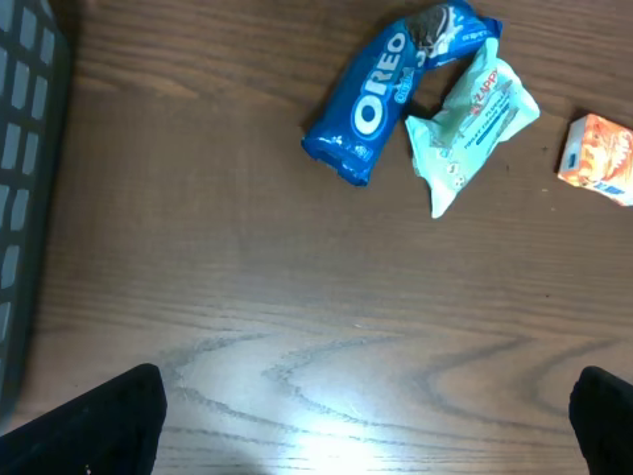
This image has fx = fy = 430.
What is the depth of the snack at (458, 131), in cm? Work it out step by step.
Real size ≈ 10.4 cm
Edges: (416, 174), (515, 75)
Size in pixels = sqrt((515 - 416)^2 + (174 - 75)^2) = 140 px
Depth = focal length * real size / size in pixels = 430 * 10.4 / 140 = 31.9 cm
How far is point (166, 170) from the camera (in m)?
0.33
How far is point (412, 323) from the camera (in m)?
0.35
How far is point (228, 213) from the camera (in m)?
0.33
